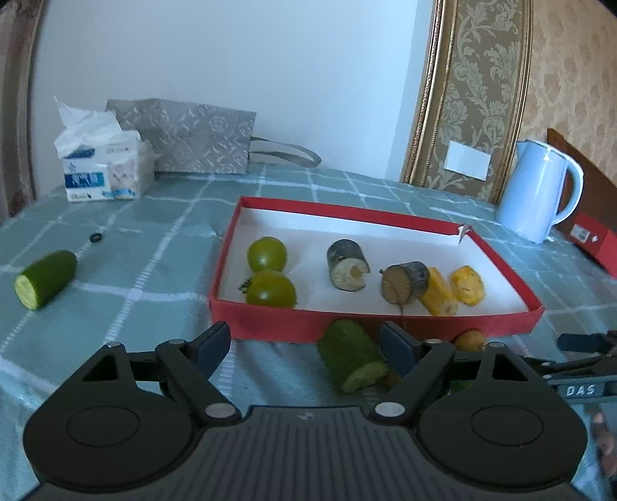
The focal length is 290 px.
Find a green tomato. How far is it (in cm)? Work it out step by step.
Position in the image: (266, 253)
Endpoints: (247, 254), (286, 253)
Size in the image = sqrt((286 - 247)^2 + (254 - 253)^2) = 39 px
Actual size: about 3.3 cm
Depth = focal length * actual size / size in the image = 290 * 3.3 / 39 = 24.5 cm
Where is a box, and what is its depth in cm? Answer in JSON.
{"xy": [388, 239], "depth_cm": 35.9}
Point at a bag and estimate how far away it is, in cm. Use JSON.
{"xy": [193, 138], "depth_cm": 44.5}
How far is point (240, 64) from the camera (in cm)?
62.6
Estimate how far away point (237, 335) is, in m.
0.185
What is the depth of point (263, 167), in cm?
57.1
